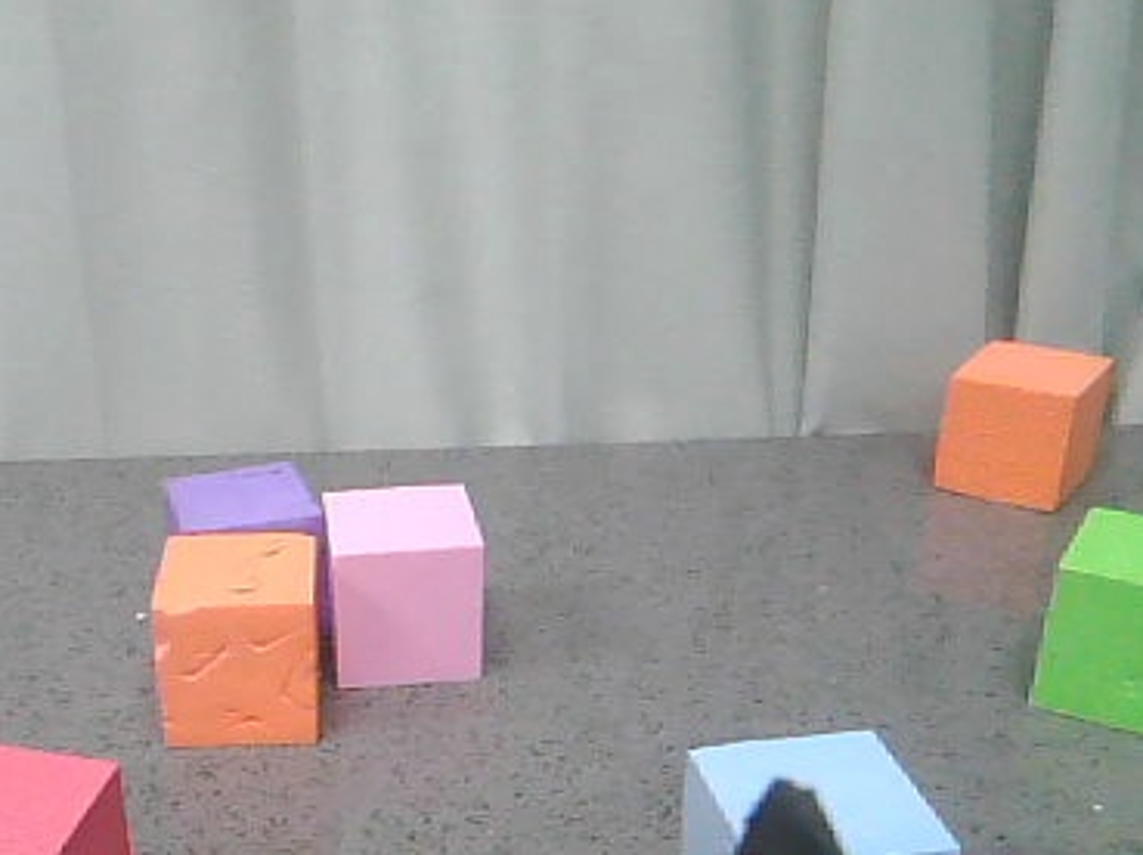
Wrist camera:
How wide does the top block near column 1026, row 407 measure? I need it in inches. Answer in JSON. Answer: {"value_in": 2.9}
